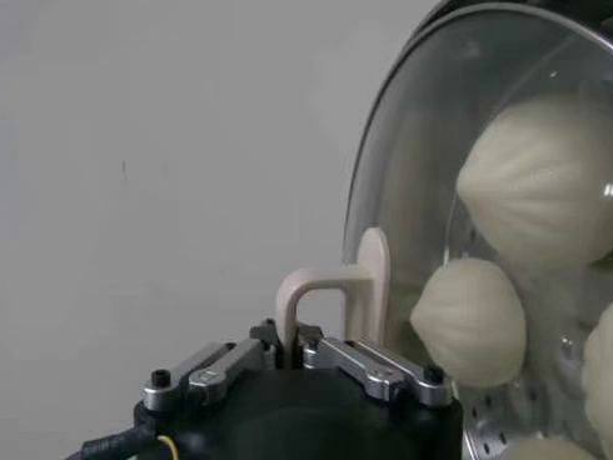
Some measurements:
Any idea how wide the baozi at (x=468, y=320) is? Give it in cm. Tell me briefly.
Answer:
The true width of the baozi at (x=468, y=320) is 6.4 centimeters.
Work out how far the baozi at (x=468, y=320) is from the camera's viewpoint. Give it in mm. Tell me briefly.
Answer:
The camera sees the baozi at (x=468, y=320) at a depth of 241 millimeters.
